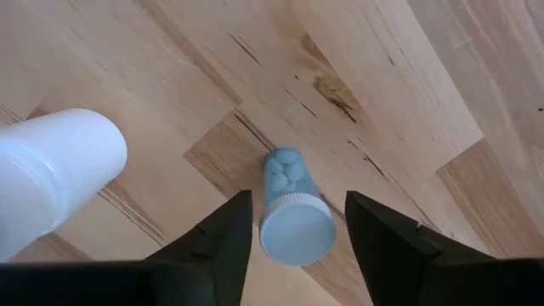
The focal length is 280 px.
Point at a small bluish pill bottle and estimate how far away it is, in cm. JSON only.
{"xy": [292, 212], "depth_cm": 9.2}
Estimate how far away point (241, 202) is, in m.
0.092
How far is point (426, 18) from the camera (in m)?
0.129
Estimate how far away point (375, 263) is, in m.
0.080
